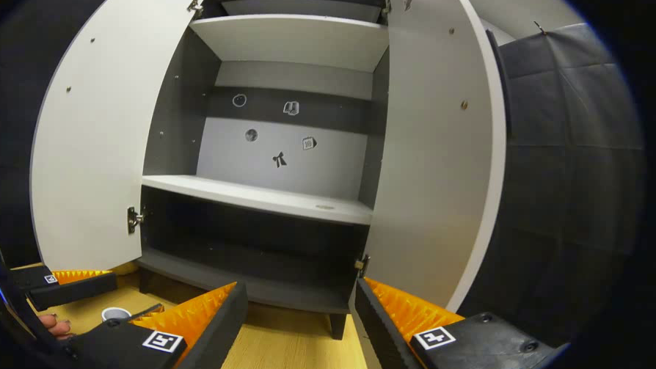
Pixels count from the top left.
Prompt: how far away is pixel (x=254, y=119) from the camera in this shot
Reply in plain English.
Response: Seen from the camera, pixel (x=254, y=119) lies at a depth of 24 in.

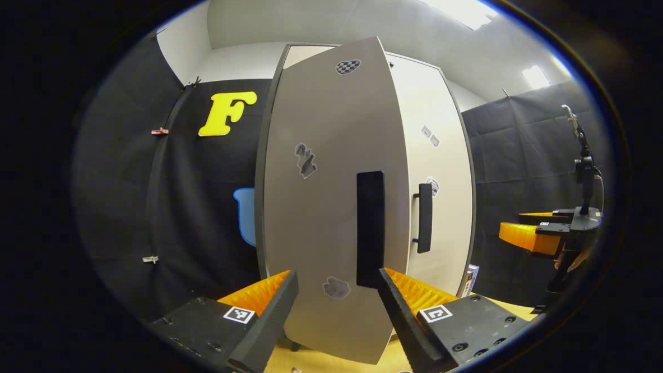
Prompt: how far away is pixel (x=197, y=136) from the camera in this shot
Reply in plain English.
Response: Seen from the camera, pixel (x=197, y=136) lies at a depth of 28 in.

